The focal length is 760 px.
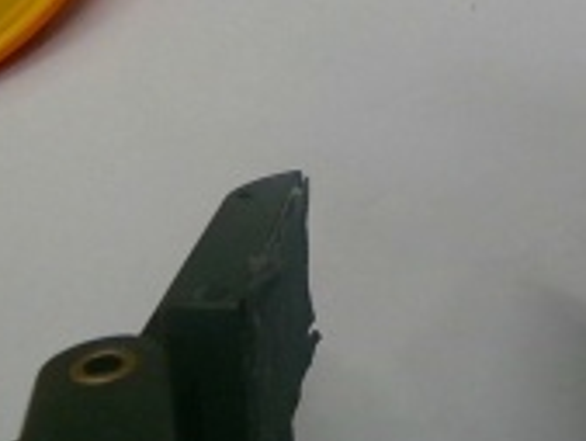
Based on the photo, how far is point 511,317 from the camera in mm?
122

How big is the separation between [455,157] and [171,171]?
0.06 metres

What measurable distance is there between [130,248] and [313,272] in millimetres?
39

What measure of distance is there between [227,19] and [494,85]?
71 mm

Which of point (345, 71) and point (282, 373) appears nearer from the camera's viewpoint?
point (282, 373)

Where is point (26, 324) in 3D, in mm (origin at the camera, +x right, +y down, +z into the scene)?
(-49, 19, 152)

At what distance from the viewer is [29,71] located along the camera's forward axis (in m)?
0.20

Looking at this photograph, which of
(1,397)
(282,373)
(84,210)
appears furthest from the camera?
(84,210)

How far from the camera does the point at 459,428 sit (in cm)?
11.5

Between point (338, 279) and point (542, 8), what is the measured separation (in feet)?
0.26

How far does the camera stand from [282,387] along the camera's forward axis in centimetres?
8.2

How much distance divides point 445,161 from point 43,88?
0.10m

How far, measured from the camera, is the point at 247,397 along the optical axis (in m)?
0.07

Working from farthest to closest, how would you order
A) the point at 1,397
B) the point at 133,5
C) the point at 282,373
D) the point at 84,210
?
1. the point at 133,5
2. the point at 84,210
3. the point at 1,397
4. the point at 282,373

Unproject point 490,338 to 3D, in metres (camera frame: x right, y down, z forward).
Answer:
(0.033, 0.019, 0.121)

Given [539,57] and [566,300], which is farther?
[539,57]

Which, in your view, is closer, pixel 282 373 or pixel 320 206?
pixel 282 373

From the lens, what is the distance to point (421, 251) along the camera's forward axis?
0.440ft

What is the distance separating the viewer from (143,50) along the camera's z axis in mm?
189

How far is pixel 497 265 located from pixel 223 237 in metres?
0.06

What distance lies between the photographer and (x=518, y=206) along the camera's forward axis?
0.437 feet

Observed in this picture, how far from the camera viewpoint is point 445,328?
125mm

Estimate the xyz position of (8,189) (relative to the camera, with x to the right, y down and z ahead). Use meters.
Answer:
(-0.061, -0.007, 0.175)
